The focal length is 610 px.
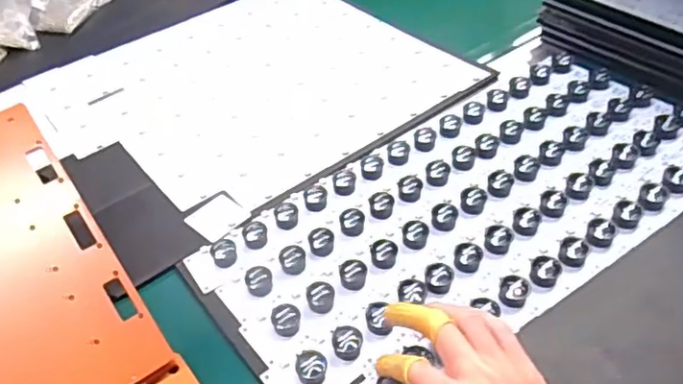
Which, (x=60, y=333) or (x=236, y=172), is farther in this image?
(x=236, y=172)

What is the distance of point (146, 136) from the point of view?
644mm

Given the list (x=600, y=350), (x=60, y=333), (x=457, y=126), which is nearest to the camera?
(x=60, y=333)

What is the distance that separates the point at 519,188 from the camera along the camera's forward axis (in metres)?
0.574

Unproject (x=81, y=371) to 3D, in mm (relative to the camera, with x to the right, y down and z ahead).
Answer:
(-173, 119, 383)

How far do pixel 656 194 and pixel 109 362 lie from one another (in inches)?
18.31

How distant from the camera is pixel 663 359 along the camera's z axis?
455 millimetres

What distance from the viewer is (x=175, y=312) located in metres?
0.476

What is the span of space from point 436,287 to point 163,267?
0.229 m

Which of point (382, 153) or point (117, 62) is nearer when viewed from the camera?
point (382, 153)

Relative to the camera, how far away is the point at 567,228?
1.777 feet

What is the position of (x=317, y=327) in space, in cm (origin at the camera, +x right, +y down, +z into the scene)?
(-1.9, 10.5, 46.9)

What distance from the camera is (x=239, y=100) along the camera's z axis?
27.25 inches

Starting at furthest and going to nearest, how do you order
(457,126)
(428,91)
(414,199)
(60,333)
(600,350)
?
(428,91) → (457,126) → (414,199) → (600,350) → (60,333)

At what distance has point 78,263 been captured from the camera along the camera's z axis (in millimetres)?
409

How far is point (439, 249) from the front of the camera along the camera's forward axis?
20.58 inches

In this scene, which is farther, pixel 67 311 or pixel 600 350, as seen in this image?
pixel 600 350

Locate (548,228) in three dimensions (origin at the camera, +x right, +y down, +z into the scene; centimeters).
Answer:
(17.3, 3.1, 53.9)

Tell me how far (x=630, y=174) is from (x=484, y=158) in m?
0.124

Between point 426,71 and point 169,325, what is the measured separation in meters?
0.419

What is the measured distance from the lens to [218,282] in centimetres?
49.8

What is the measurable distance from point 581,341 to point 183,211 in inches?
13.69
